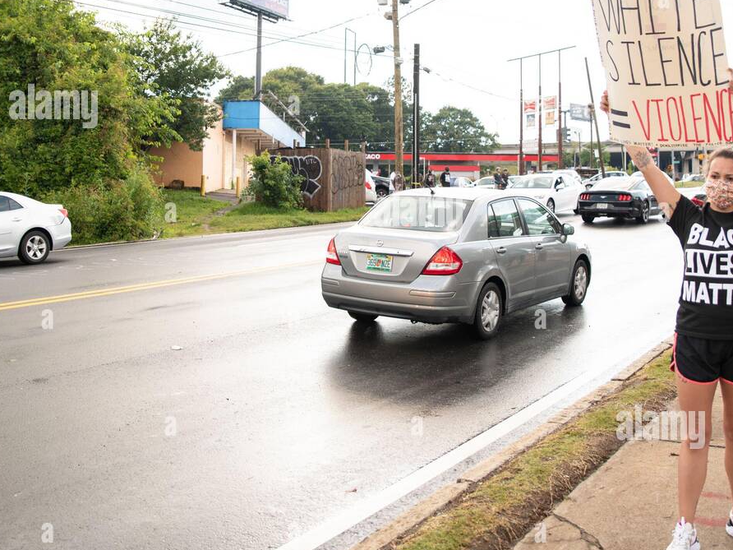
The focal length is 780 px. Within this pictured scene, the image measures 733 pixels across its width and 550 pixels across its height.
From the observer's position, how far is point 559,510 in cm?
404

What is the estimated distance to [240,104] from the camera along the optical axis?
136ft

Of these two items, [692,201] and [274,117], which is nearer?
[692,201]

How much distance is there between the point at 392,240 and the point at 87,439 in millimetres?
3805

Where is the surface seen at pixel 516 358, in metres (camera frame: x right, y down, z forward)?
(1.52, 0.84, 7.84)

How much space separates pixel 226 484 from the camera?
4747 millimetres

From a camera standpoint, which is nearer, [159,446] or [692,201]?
[692,201]

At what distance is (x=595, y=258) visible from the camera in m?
15.8

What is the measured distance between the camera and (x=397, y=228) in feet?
28.4

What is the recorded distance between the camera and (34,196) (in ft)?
68.6

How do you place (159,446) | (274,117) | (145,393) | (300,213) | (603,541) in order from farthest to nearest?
(274,117)
(300,213)
(145,393)
(159,446)
(603,541)

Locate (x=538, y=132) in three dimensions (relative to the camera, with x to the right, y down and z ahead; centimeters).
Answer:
(1370, -1131, 6084)

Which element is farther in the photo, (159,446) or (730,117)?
(159,446)

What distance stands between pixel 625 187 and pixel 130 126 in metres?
15.4

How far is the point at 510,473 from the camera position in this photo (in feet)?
14.8

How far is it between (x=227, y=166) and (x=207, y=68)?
5.32m

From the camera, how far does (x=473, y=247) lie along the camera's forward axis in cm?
825

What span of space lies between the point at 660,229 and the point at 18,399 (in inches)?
780

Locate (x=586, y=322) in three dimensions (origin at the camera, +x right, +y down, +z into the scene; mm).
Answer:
(2729, 591, 9517)

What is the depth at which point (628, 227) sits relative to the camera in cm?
2374

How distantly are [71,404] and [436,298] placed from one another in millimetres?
3511

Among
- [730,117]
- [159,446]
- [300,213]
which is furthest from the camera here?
[300,213]

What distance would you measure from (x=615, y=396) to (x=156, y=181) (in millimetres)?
36472
